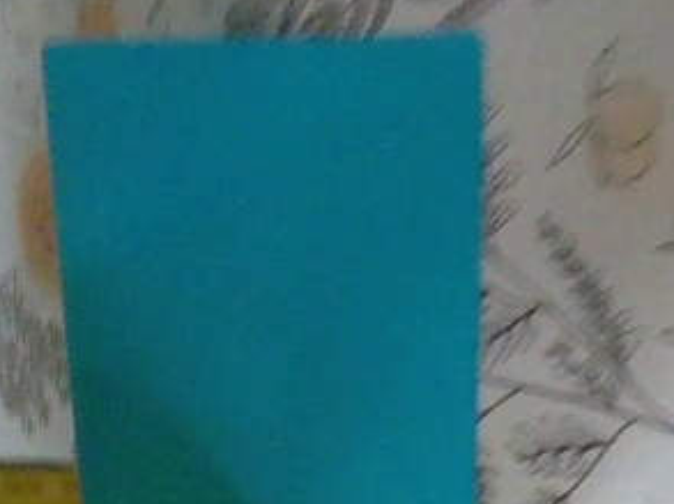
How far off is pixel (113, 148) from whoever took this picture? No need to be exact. 174 mm
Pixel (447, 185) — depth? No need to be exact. 146 mm
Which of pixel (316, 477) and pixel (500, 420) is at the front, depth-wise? pixel (500, 420)
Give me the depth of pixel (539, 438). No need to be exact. 139 mm
